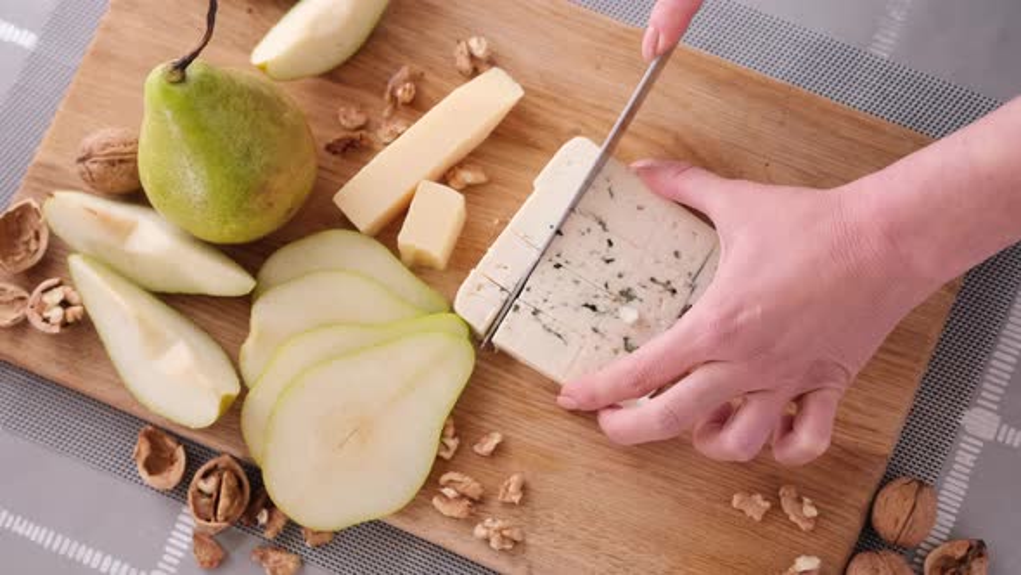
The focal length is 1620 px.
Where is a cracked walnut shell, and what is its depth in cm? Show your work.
Location: (218, 494)
Edges: (206, 532), (229, 456)
Size in pixels = √((229 − 206)² + (532 − 456)²) = 79 px
Actual size ≈ 4.2 cm
Depth = focal length × actual size ÷ size in pixels = 1620 × 4.2 ÷ 79 = 86.1 cm
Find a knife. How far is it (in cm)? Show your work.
Location: (584, 186)
Edges: (483, 345), (674, 47)
Size in pixels = √((674 − 483)² + (345 − 47)²) = 354 px
Actual size ≈ 17.9 cm
Depth = focal length × actual size ÷ size in pixels = 1620 × 17.9 ÷ 354 = 81.9 cm
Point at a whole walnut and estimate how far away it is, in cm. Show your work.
Location: (904, 511)
Edges: (888, 542), (921, 480)
Size in pixels = √((921 − 888)² + (542 − 480)²) = 70 px
Actual size ≈ 3.7 cm
Depth = focal length × actual size ÷ size in pixels = 1620 × 3.7 ÷ 70 = 85.6 cm
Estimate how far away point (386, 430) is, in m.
0.834
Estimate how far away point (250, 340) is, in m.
0.845
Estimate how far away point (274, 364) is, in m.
0.837
